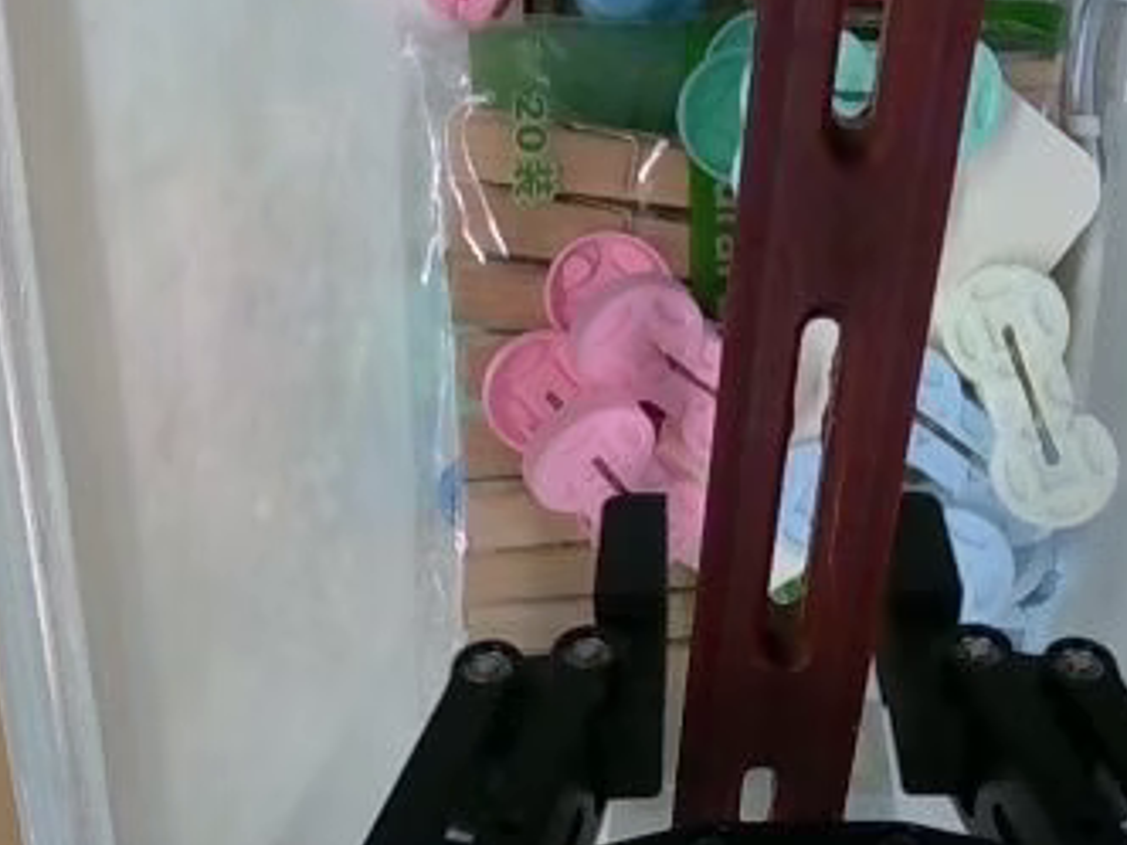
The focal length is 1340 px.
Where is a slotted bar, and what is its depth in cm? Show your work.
Pixel: (840, 205)
Edge pixels: (740, 185), (945, 215)
Span in pixels = sqrt((945 - 740)^2 + (215 - 185)^2) = 207 px
Physical span ≈ 2.0 cm
Depth = focal length * physical span / span in pixels = 1340 * 2.0 / 207 = 12.9 cm
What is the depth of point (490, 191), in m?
0.26
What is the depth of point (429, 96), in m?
0.26
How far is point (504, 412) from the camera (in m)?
0.26
